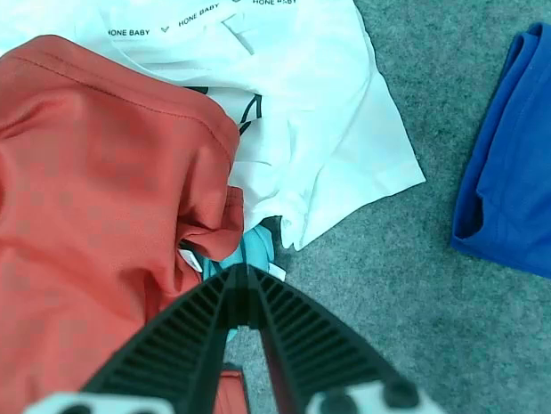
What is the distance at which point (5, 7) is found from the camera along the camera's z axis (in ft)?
0.833

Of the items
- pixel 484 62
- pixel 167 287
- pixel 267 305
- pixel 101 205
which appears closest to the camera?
pixel 267 305

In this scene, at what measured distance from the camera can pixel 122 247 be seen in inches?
7.51

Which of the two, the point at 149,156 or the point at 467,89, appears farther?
the point at 467,89

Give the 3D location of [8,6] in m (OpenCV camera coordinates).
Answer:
(-0.170, -0.128, 0.254)

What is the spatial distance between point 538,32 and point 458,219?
129 millimetres

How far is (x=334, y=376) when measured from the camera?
82 millimetres

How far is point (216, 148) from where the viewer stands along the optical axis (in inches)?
7.75

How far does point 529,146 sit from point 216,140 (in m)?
0.198

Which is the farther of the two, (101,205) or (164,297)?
(164,297)

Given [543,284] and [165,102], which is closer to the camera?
[165,102]

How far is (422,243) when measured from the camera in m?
0.262

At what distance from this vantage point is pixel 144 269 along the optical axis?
8.14 inches

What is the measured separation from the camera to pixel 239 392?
0.266m

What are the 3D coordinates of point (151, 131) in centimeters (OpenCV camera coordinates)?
(-6.1, -3.7, 19.8)

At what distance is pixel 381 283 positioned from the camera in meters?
0.265

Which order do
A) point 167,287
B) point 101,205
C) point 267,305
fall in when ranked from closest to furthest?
point 267,305 < point 101,205 < point 167,287

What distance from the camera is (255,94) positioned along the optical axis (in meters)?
0.247

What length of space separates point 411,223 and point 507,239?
0.057 m

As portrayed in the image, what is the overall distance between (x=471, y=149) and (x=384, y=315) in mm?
122

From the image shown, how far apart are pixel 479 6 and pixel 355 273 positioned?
0.189m

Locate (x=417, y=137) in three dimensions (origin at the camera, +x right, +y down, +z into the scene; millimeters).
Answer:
(92, -45, 261)

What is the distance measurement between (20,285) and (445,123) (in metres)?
0.272
